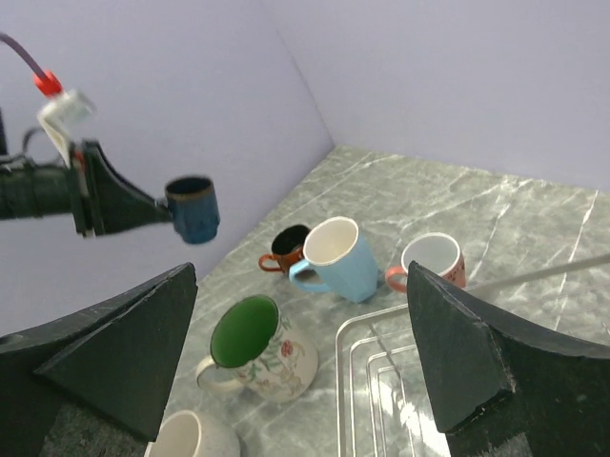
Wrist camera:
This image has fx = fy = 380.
Q1. If this photo were flipped left-to-right, would the dark blue cup at pixel x=189, y=194 appear to the right or left of the light blue cup at pixel x=348, y=254?
A1. right

Q2. Which half of the photo would a careless crop have to discard to lose the dark blue cup at pixel x=189, y=194, left or right?
A2. left

